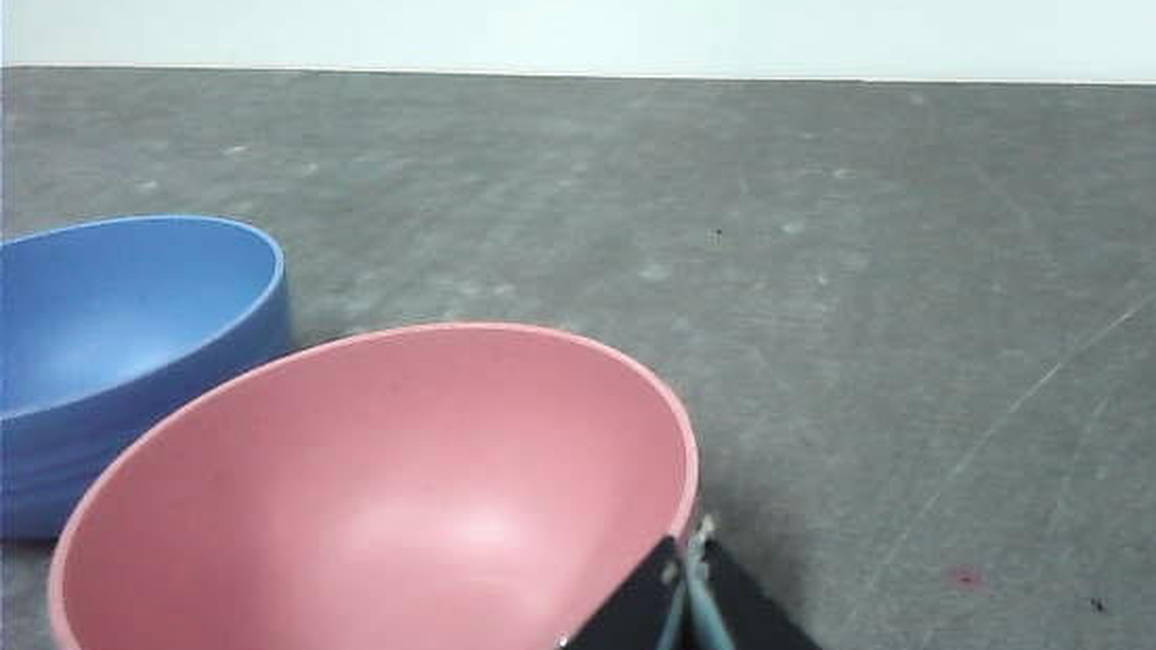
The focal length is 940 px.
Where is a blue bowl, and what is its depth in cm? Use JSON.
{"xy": [133, 315], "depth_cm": 39.2}
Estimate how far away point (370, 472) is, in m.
0.28
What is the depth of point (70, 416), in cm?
27.1
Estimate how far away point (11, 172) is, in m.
0.67
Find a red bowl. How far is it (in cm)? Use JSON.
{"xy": [361, 535], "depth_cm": 27.8}
